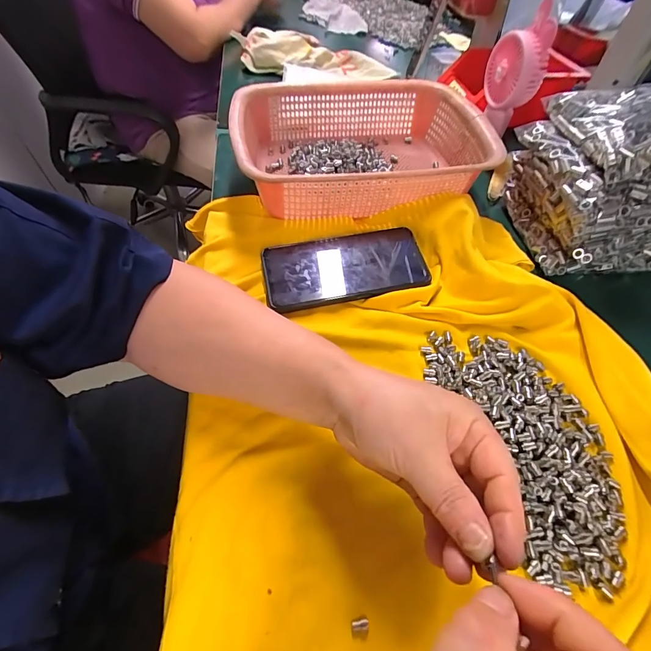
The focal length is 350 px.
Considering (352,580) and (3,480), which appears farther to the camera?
(352,580)

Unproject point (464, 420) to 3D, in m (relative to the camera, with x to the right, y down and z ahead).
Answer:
(0.074, 0.050, 0.185)

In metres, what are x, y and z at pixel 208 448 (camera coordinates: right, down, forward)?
(-0.087, 0.092, 0.261)

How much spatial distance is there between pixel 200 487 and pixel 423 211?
0.331 m

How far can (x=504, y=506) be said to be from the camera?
0.525ft

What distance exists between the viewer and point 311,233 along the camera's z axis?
0.374 metres

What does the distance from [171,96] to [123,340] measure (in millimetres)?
908

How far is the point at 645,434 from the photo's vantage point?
0.264 metres

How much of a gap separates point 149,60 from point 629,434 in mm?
1093

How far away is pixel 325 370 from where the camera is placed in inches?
8.42

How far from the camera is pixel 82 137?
1044mm

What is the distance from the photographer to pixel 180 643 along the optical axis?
0.199 m

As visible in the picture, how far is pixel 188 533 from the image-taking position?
0.228 meters

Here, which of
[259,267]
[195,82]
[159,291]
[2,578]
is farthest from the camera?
[195,82]

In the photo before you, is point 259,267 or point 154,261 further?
point 259,267

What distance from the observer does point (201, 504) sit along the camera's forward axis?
0.237m

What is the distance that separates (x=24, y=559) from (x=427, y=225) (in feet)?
1.329

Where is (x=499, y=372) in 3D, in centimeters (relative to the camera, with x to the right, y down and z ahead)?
(15.0, 4.1, 30.2)

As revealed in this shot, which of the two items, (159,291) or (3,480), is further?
(159,291)

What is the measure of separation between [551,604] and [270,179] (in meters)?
0.343

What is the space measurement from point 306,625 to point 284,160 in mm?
467

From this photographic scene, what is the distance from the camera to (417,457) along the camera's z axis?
0.575 feet

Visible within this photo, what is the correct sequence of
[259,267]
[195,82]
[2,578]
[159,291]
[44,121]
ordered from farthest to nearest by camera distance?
[44,121]
[195,82]
[259,267]
[159,291]
[2,578]
